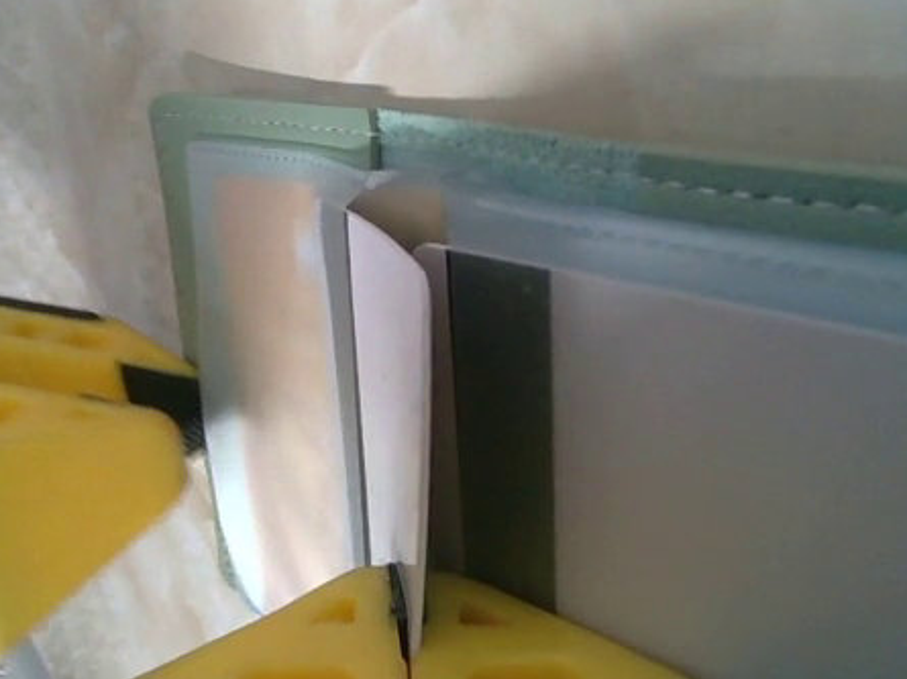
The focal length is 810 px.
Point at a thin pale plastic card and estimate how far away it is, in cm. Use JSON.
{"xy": [390, 406], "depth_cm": 9.9}
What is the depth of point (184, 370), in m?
0.15
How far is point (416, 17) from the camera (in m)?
0.10
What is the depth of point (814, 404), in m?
0.07
